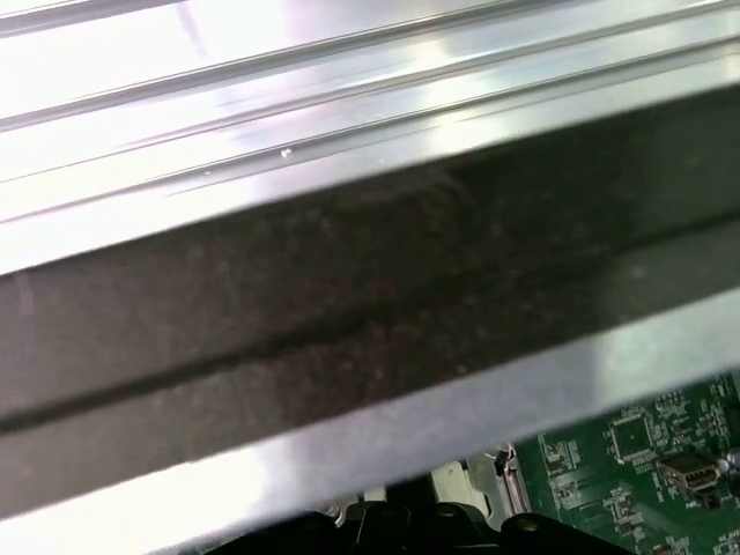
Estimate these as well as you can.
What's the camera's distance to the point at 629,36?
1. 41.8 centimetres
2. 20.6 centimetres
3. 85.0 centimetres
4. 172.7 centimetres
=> 2
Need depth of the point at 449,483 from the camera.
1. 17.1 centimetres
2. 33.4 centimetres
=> 1
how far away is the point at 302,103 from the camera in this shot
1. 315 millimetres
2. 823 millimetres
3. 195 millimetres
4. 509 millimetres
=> 3
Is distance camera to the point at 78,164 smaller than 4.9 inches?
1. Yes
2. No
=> 2
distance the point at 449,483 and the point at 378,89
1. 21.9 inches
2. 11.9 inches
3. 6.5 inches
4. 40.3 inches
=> 3
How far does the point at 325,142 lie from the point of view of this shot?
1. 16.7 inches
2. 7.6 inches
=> 2
